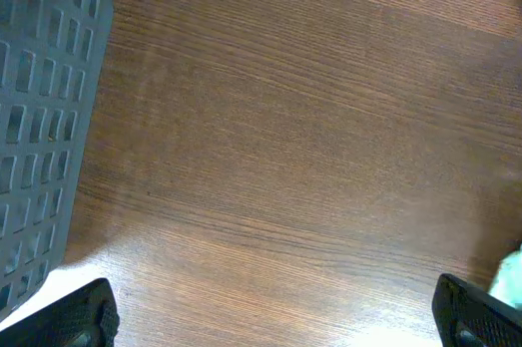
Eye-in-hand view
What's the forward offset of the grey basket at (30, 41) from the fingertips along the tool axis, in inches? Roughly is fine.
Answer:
7 in.
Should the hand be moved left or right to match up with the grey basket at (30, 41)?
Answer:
Left.
